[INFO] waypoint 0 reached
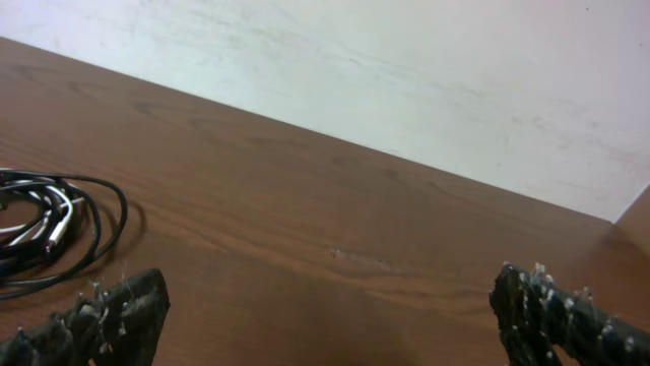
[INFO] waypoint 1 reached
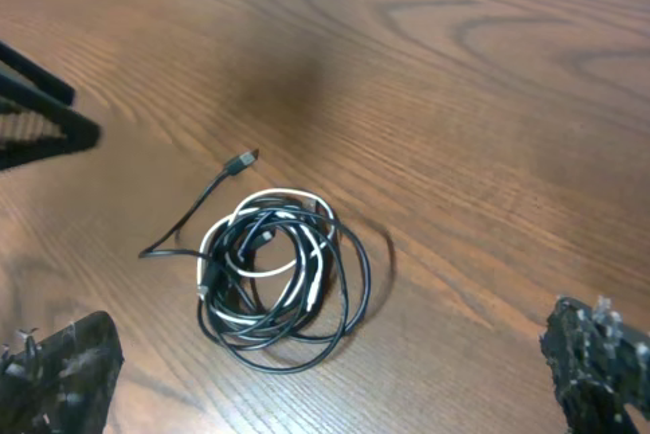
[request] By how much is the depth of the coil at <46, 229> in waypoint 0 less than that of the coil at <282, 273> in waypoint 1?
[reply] 0.124 m
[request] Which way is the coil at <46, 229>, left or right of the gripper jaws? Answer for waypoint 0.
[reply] left
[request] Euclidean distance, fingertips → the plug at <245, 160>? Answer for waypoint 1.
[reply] 0.369 m
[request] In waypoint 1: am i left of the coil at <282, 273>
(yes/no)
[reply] no
